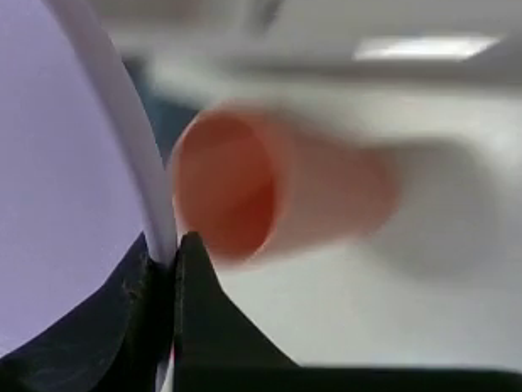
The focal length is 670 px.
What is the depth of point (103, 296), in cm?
10.2
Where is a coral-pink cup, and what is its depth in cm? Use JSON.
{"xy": [262, 185], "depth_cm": 41.4}
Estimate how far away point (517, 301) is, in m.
0.36
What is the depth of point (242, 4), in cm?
50.8
